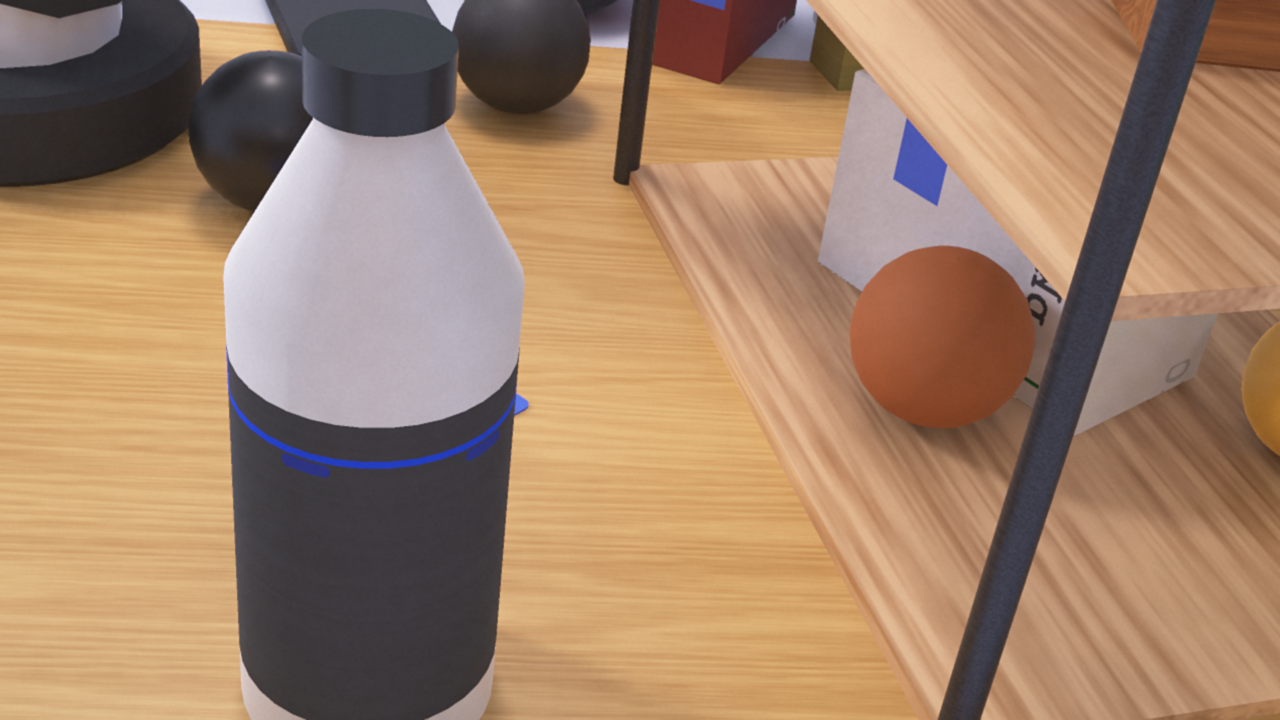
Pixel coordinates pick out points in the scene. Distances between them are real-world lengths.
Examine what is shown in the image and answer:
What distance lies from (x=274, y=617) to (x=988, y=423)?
0.252 metres

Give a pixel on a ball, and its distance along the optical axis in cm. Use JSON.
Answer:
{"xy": [248, 124], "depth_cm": 55.6}

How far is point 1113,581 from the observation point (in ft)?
1.540

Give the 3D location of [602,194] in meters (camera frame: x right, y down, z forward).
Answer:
(-0.014, -0.064, 0.633)

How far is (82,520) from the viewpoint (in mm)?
453

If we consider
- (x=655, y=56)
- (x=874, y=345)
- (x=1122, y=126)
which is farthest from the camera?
(x=655, y=56)

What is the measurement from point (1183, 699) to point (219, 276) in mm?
334

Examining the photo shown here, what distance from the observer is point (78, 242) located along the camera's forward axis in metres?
0.566

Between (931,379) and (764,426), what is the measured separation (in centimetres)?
5.8

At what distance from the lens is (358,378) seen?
0.325 meters

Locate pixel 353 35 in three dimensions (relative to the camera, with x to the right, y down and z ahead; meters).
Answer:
(-0.055, -0.063, 0.318)

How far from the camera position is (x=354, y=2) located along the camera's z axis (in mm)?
734

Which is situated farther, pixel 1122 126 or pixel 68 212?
pixel 68 212

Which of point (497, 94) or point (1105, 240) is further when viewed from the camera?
point (497, 94)

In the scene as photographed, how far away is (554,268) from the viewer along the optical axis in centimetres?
58.6

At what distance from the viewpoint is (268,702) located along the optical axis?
0.389 m

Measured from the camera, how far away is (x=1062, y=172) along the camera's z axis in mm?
378

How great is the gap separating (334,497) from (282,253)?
0.175ft
